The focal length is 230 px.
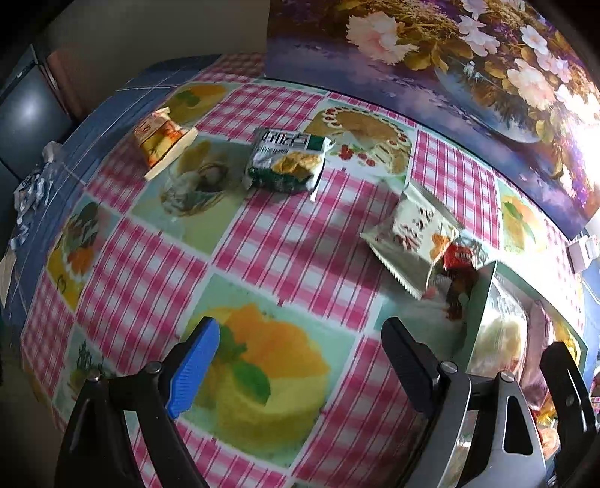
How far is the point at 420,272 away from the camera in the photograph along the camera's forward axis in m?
0.15

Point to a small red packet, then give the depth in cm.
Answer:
(459, 259), 15.6 cm

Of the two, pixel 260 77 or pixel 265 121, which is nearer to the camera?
pixel 265 121

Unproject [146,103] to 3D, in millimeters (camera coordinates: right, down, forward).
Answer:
(-268, -270, 266)

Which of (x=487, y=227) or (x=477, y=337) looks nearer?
(x=477, y=337)

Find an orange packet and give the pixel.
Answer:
(161,141)

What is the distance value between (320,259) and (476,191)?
8.07 inches

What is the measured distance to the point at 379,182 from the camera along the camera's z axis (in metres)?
0.19

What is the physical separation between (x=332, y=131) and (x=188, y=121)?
0.18m

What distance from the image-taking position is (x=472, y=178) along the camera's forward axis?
0.668 ft

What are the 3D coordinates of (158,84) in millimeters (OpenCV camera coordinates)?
(-279, -342, 292)

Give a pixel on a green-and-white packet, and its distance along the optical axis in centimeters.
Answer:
[287,161], 16.6 centimeters

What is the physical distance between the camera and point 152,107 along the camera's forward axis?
0.840 ft

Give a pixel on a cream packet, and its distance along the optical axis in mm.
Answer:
(416, 233), 156 mm

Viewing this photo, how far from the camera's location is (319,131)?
0.715 feet

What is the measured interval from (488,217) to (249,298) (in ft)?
0.84

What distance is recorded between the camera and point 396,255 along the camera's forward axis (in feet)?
0.50

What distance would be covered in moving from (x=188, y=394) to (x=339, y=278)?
0.12 meters

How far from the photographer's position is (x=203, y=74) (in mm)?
287

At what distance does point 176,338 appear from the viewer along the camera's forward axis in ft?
0.48

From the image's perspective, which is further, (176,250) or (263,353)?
(176,250)
